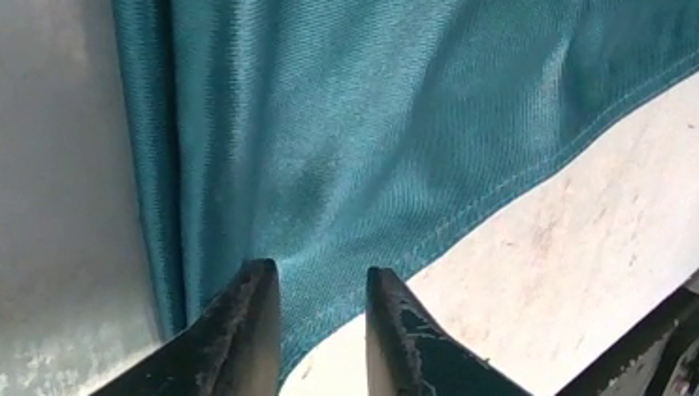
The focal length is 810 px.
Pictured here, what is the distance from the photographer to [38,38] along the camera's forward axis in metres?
0.10

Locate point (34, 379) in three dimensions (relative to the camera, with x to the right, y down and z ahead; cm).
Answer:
(-4.9, 2.8, 12.4)

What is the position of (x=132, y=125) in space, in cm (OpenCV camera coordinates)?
(-3.1, -1.0, 11.4)

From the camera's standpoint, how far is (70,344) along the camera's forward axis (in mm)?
126

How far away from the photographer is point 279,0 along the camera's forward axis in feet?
0.40

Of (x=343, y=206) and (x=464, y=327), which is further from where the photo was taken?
(x=464, y=327)

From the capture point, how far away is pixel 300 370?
18.2 cm

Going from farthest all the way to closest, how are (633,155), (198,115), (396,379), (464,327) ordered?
(633,155)
(464,327)
(198,115)
(396,379)

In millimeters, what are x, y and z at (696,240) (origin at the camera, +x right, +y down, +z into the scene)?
(165, 20, 391)

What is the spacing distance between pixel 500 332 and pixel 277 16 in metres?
0.17

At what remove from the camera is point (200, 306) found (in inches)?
5.38

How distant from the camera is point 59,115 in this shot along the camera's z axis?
0.346ft

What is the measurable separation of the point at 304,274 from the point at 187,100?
2.19 inches

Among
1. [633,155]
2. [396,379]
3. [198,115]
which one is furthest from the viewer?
[633,155]

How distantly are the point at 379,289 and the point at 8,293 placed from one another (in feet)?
0.18

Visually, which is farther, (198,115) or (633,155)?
(633,155)

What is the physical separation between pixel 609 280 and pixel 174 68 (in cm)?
24.7

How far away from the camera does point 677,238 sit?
0.36m

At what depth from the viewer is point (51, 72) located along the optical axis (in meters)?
0.10

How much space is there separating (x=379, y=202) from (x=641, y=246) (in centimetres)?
19.6

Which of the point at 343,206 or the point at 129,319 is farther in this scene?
the point at 343,206

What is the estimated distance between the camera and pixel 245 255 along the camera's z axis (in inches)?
5.63

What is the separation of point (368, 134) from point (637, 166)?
0.16 m
